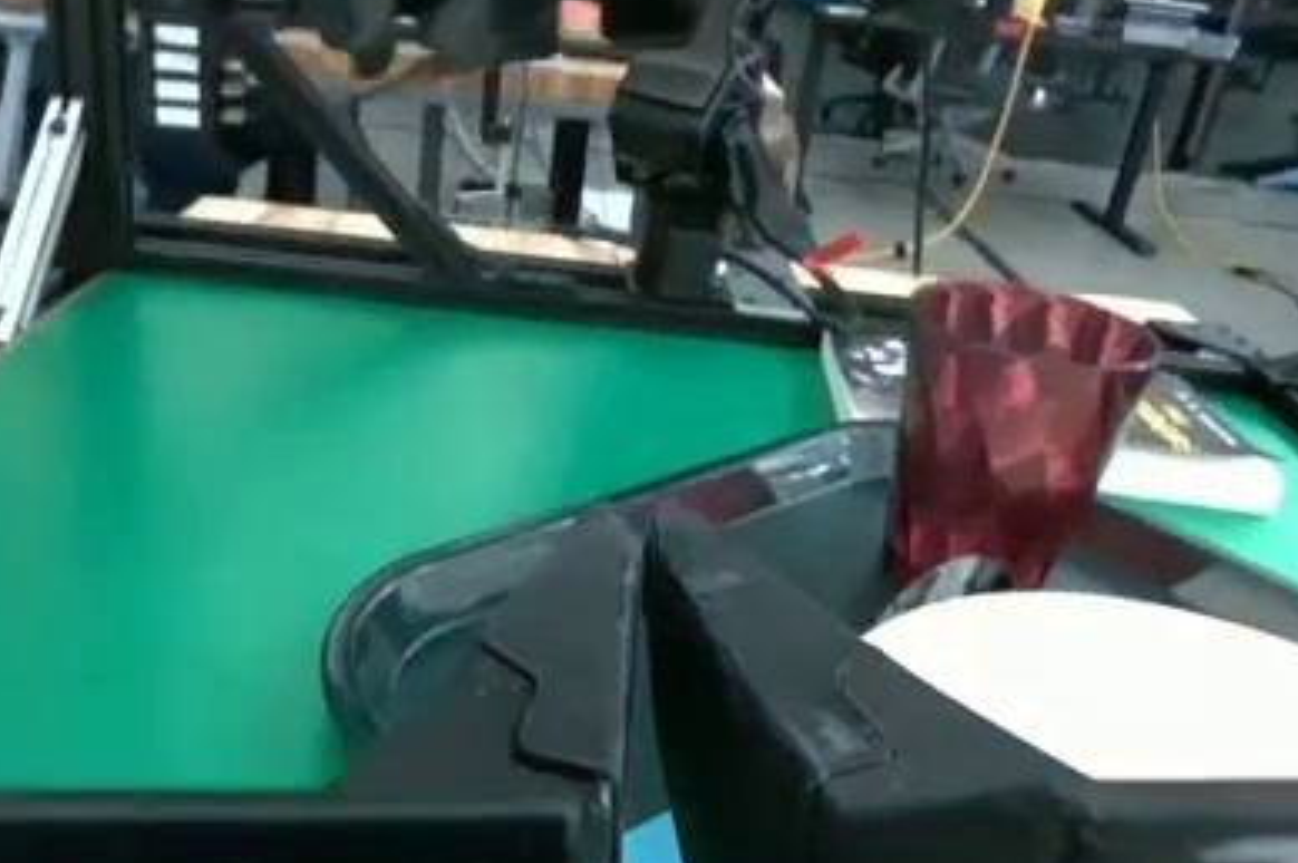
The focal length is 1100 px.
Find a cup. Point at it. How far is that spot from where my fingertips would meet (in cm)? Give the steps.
Where the fingertips would meet: pixel (662, 564), depth ≈ 10.9 cm
Cup: pixel (1015, 423), depth ≈ 37.7 cm
Forward = object depth − fingertip depth = 37.7 − 10.9 = 26.8 cm
Right of the fingertips ≈ 14.8 cm
Down from the fingertips ≈ -0.3 cm
Distance = √(forward² + right² + down²) = √(26.8² + 14.8² + (-0.3)²) = 30.6 cm
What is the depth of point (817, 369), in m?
0.617
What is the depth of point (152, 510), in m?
0.433
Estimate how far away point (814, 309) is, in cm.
64.4
